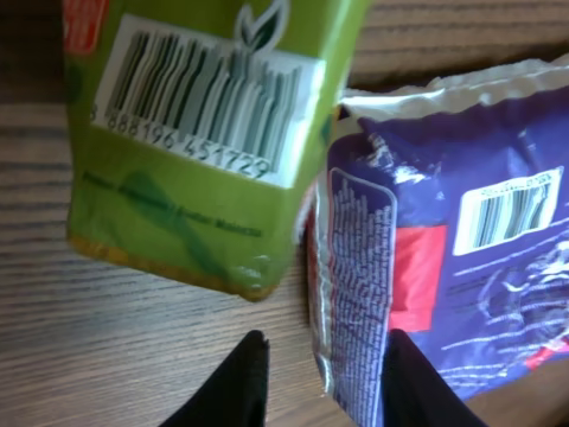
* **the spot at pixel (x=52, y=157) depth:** 10.9 centimetres
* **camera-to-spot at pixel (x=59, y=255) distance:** 12.4 centimetres
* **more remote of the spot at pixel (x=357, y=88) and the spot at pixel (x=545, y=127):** the spot at pixel (x=357, y=88)
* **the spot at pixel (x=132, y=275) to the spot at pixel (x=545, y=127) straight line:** 13.6 centimetres
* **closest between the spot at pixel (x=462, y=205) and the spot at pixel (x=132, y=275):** the spot at pixel (x=462, y=205)
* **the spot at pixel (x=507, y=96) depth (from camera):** 10.4 centimetres
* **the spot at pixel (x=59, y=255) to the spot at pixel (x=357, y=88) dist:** 10.7 centimetres
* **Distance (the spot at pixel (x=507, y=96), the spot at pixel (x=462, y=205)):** 3.6 centimetres
